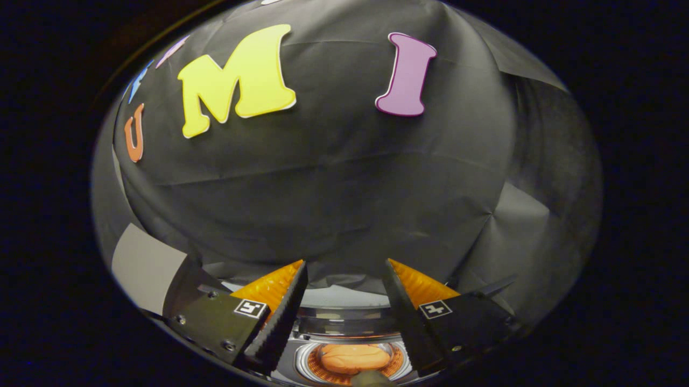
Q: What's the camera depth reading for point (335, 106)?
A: Around 34.8 cm.
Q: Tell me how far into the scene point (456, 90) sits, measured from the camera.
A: Around 32.1 cm.
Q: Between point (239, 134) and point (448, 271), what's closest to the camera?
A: Point (239, 134).
